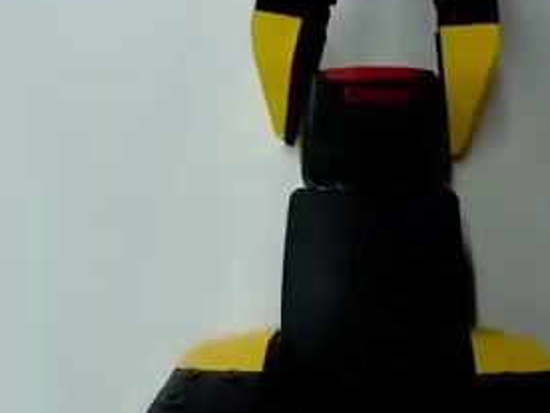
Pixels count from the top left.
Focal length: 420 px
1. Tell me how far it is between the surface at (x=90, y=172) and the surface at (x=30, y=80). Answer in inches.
Approximately 3.9 in.
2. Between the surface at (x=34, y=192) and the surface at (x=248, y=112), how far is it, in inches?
Around 4.5 in.
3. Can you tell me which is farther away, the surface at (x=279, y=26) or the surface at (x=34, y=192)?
Looks like the surface at (x=34, y=192).
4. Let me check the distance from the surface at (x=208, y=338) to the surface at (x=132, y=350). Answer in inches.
Around 1.2 in.
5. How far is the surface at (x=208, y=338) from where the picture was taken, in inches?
Close to 5.6 in.
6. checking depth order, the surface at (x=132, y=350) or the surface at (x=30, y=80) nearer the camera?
The surface at (x=132, y=350) sits closer.
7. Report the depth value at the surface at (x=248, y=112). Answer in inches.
Estimated at 7.0 in.
